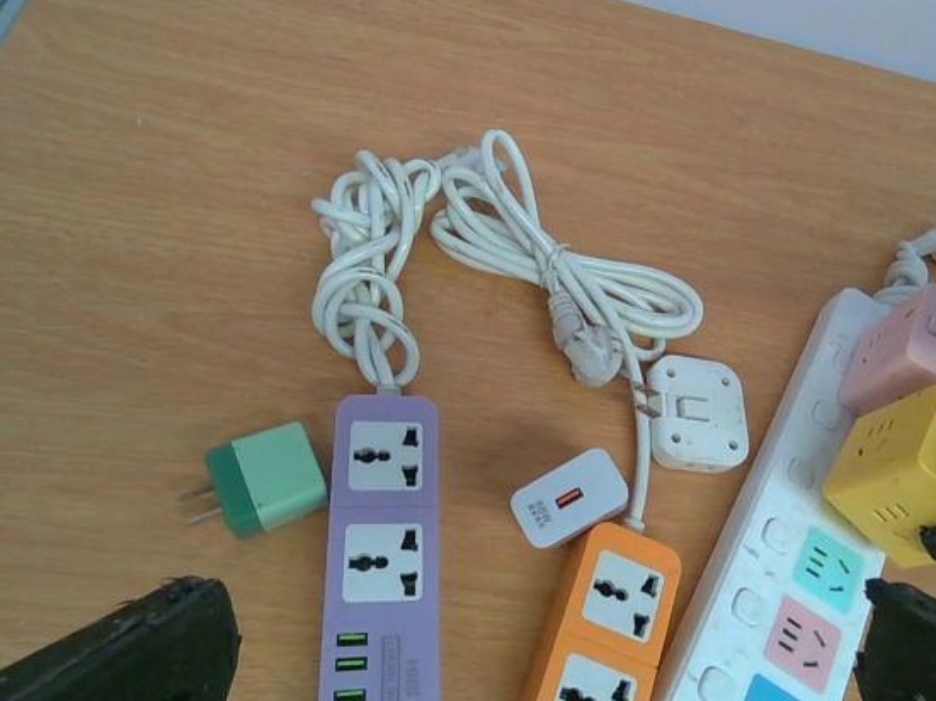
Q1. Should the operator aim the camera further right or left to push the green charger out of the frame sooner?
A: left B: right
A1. B: right

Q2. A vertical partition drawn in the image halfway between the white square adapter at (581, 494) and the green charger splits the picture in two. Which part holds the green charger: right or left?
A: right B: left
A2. B: left

